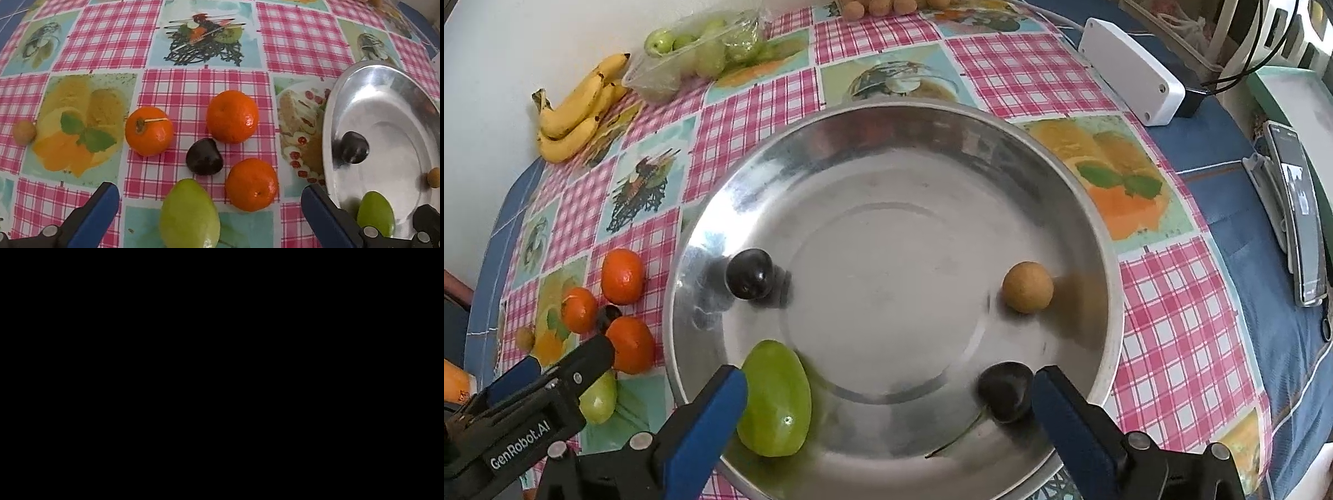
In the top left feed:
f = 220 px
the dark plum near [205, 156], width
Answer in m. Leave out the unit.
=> 0.026
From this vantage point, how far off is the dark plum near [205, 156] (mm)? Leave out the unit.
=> 152
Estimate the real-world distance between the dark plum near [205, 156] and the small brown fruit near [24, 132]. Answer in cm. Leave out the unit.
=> 17.4
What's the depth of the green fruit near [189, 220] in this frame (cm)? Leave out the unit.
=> 11.9
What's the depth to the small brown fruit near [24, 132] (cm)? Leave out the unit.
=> 15.5
